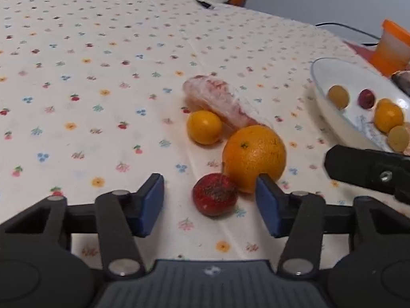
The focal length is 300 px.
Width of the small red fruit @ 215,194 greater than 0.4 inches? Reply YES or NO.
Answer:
YES
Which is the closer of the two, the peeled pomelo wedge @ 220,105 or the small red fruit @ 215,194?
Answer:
the small red fruit
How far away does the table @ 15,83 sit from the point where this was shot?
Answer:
7.7 inches
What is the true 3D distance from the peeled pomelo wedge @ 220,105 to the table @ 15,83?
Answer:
6.4 inches
